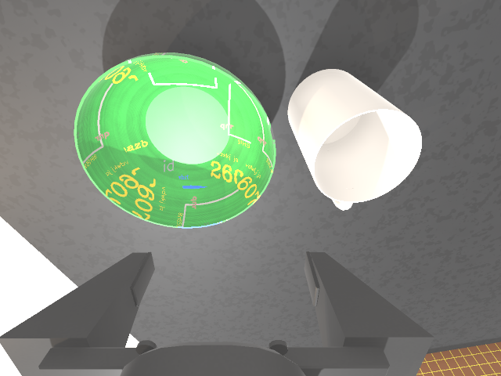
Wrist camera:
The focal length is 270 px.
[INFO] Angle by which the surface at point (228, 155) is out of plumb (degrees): 53 deg
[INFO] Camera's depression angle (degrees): 53 deg
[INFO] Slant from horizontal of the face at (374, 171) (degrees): 90 deg
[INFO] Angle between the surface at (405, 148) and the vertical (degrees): 0 deg
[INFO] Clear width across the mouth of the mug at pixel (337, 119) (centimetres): 7.6 cm
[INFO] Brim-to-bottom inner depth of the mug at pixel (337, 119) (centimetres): 9.8 cm
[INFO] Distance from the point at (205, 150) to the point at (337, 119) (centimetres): 15.3 cm
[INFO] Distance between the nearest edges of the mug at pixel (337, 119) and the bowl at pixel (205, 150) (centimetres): 2.2 cm
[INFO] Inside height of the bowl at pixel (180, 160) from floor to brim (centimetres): 6.1 cm
